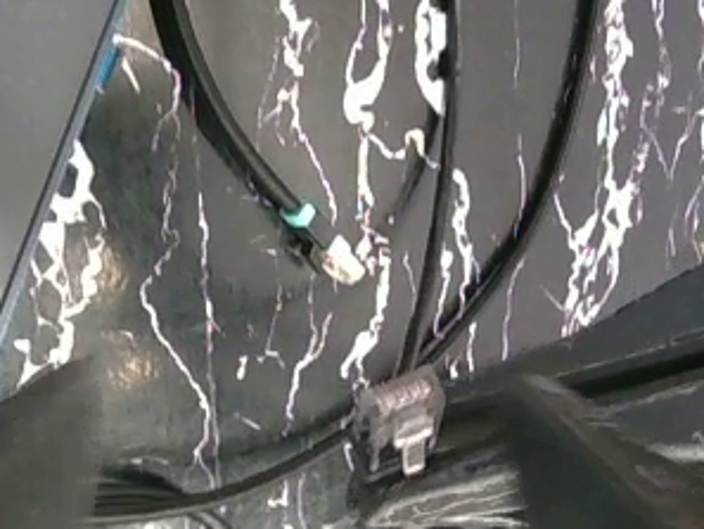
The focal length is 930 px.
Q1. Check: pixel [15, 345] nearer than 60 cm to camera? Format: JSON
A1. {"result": true}

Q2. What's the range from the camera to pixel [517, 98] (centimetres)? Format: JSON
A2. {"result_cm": 41.5}

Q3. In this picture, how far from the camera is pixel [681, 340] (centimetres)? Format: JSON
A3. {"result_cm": 15.0}

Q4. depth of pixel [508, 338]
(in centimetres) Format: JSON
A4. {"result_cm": 45.5}

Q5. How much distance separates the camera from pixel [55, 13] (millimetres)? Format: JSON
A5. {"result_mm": 210}

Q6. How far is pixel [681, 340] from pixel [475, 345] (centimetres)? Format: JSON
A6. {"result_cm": 28.6}

